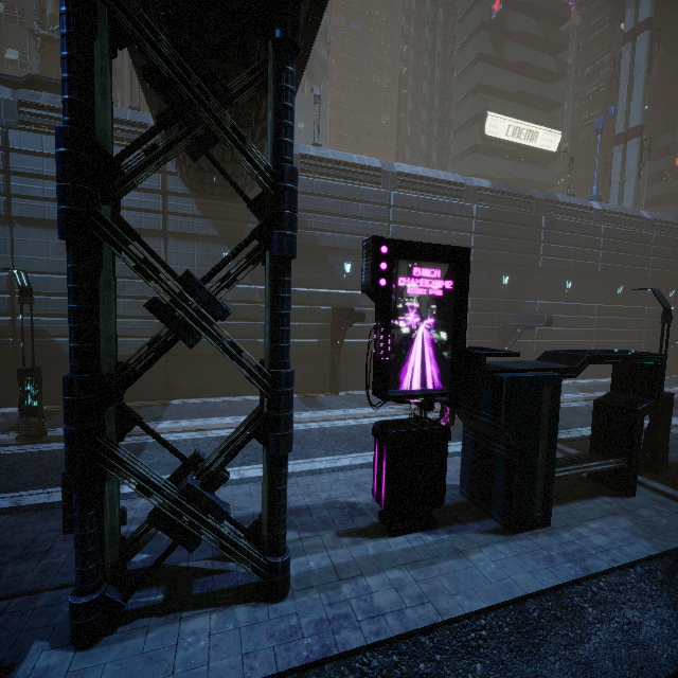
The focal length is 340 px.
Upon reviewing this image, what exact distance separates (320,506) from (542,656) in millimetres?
4653

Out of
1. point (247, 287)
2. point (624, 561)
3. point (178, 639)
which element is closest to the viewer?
point (178, 639)

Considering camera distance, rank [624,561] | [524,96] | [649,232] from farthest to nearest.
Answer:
[524,96]
[649,232]
[624,561]

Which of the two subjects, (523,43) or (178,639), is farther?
(523,43)

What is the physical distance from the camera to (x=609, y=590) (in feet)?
20.2

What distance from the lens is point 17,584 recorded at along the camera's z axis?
18.2 feet

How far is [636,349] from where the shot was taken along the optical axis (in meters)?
28.2

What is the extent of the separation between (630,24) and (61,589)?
51733mm

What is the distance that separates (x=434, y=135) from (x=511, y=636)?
43583 mm

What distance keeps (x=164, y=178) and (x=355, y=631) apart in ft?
62.0

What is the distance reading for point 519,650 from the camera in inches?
207

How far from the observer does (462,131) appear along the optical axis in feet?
124

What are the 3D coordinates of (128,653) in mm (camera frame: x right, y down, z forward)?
(-2796, 4177, 4508)

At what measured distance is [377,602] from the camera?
5.42 m

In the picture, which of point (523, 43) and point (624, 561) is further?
point (523, 43)

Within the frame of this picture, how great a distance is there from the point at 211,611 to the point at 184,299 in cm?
473

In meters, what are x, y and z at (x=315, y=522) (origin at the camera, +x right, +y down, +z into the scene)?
(-0.52, 4.03, 7.43)

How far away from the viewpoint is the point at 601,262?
2630cm

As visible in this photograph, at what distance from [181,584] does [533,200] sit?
28409 millimetres

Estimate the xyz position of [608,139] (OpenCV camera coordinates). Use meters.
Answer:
(34.17, -25.31, 42.97)

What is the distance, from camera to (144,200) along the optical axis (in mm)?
16000

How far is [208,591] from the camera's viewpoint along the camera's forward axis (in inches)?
218
